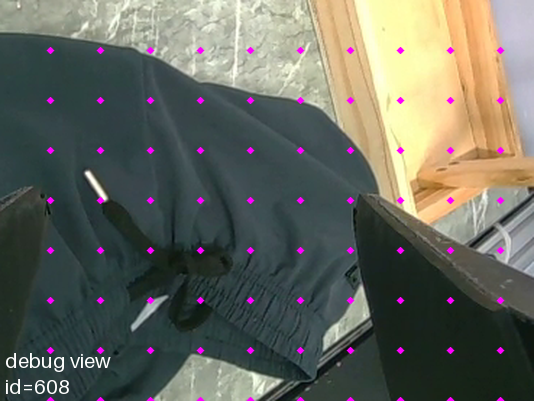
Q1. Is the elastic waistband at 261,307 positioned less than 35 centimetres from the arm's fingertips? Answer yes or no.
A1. yes

